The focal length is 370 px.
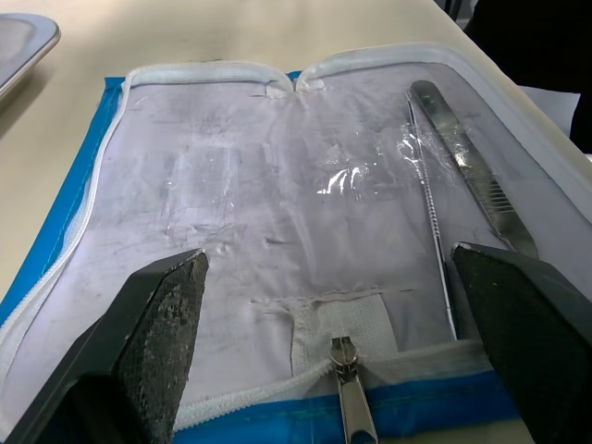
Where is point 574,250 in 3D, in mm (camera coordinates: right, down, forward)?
(81, 8, 105)

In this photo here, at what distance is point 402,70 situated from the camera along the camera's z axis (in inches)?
7.02

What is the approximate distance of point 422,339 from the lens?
9.2cm

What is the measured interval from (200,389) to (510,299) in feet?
0.236

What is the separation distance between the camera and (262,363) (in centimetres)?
9.1

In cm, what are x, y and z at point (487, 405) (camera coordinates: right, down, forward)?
(4.3, 4.1, 8.1)

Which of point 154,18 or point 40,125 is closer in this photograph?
point 40,125

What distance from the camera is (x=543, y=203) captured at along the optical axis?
11.7 cm

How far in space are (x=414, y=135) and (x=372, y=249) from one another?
5.9cm

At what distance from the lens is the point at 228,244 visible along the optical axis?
115 millimetres

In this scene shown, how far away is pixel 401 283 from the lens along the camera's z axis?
10.3 cm

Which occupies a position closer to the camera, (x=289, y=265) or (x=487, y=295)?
(x=487, y=295)

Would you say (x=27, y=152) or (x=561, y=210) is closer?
(x=561, y=210)

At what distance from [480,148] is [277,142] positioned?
7.8 centimetres

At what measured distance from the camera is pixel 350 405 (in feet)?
0.269

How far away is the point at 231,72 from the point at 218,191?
8.2 cm

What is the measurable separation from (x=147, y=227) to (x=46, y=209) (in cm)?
4.3

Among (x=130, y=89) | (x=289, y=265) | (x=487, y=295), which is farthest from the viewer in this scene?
(x=130, y=89)

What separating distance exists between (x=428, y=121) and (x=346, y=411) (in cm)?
11.7

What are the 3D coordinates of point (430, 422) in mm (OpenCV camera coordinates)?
(30, 45, 81)

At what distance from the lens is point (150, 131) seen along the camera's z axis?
15.8 centimetres

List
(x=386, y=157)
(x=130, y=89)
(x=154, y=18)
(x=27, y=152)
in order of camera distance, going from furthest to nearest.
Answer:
(x=154, y=18) → (x=130, y=89) → (x=27, y=152) → (x=386, y=157)

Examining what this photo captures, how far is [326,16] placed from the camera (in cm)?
24.6
